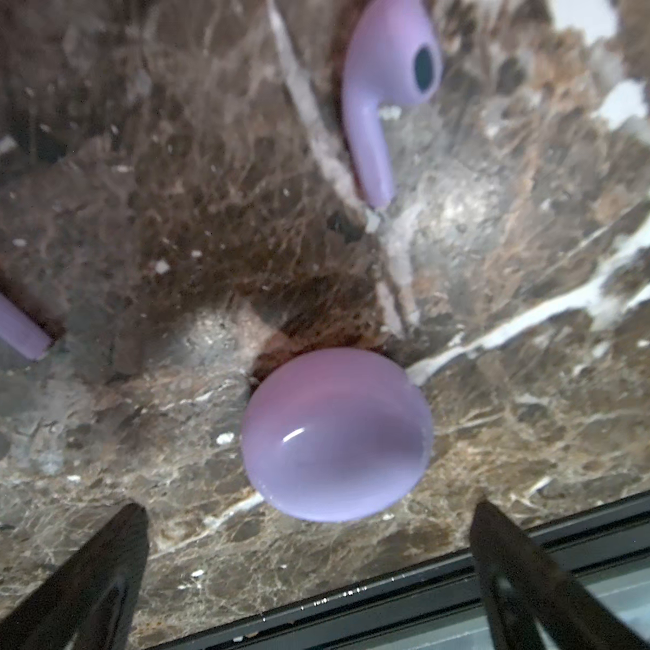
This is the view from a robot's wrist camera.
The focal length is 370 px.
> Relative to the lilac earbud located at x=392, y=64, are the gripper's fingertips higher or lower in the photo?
lower
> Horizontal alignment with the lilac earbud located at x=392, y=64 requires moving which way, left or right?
right
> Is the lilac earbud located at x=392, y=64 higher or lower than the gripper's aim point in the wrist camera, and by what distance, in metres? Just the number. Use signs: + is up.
+0.094
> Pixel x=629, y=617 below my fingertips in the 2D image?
yes
